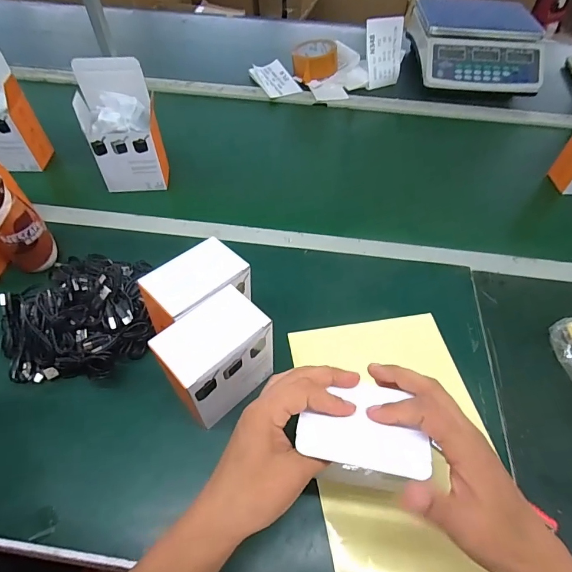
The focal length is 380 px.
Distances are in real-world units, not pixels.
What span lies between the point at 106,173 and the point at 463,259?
56.7 centimetres

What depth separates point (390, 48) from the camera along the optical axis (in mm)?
813

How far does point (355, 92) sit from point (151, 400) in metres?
0.778

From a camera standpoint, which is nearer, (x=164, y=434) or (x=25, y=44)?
(x=164, y=434)

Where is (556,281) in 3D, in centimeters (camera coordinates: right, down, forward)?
(38.5, -0.6, 53.9)

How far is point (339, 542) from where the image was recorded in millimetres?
364

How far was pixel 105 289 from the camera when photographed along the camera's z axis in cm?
43.3

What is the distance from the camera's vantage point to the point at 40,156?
665 mm

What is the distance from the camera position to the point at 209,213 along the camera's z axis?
0.925m

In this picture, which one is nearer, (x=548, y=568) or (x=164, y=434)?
(x=548, y=568)

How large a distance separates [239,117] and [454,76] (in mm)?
464

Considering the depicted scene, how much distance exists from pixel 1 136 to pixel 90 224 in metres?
0.224

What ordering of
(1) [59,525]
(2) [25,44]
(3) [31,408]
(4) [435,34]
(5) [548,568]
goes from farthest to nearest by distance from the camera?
(2) [25,44]
(4) [435,34]
(3) [31,408]
(1) [59,525]
(5) [548,568]

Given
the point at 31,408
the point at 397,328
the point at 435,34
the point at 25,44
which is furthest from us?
the point at 25,44

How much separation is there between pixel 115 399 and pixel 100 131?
388 millimetres

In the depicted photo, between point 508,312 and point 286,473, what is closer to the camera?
point 286,473

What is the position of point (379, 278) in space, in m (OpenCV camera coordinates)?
(0.134, -0.011, 0.545)

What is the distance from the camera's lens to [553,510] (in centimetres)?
36.4

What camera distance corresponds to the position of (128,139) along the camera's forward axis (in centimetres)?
57.1

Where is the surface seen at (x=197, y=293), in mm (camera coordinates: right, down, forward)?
(-89, 7, 378)

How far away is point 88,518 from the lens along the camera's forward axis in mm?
362

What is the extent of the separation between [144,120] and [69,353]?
1.173ft

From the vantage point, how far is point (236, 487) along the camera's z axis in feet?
0.834
